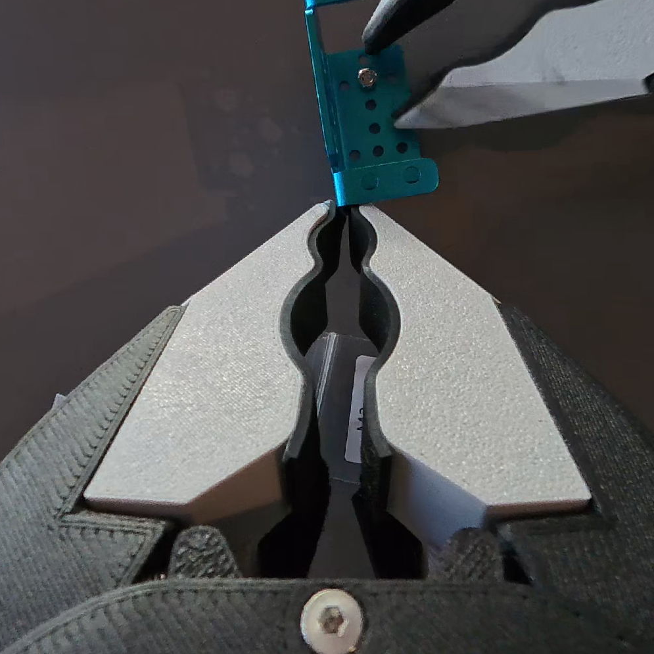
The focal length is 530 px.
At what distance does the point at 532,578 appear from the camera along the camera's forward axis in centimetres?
6.1

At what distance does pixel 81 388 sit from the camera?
0.084 metres

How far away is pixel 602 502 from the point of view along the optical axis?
2.62 inches

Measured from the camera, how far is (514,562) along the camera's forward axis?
6.3cm

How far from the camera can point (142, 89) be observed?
162mm

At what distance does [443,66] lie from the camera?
0.506ft

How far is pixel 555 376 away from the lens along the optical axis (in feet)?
0.267
